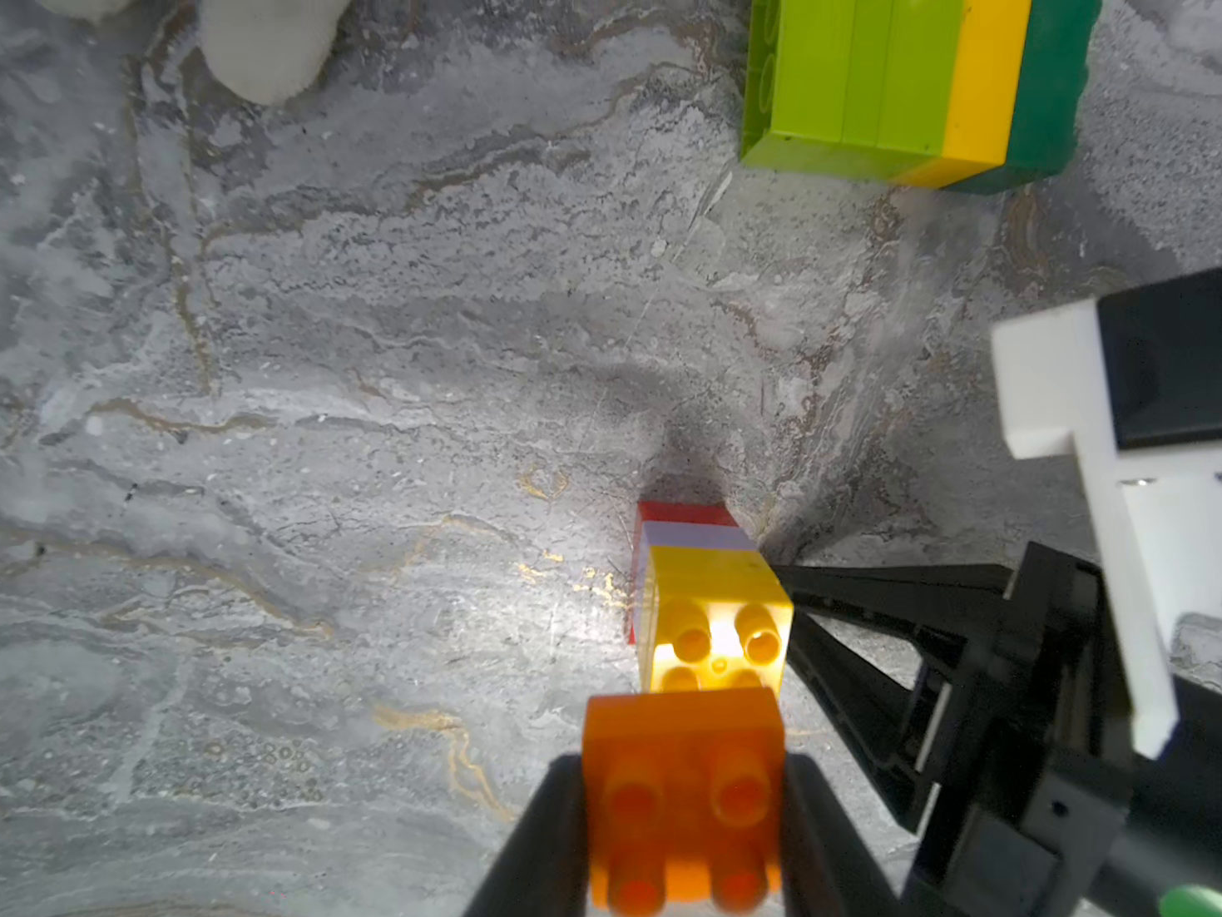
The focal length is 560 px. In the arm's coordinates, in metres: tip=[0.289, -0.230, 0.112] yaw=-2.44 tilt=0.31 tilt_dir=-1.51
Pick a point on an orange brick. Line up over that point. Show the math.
Orange brick: at (680, 754)
Spot straight below the gripper: (689, 790)
Error right in the image: about -0.003 m
Error up in the image: about 0.012 m
Image right, in the arm's axes = (cos(yaw), sin(yaw)) = (cos(-2.44), sin(-2.44)) = (-0.764, -0.645)
Image up, in the arm's axes = (-sin(yaw), cos(yaw)) = (0.645, -0.764)
Move = error right * image right + error up * image up = -0.003 * (-0.764, -0.645) + 0.012 * (0.645, -0.764) = (0.010, -0.007) m
Goal = tip + move = (0.289, -0.230) + (0.010, -0.007) = (0.299, -0.237) m
Distance to move = sqrt(0.010^2 + (-0.007)^2) = 0.012 m
Already lined up (within 0.02 m)? 0.012 < 0.02, so yes
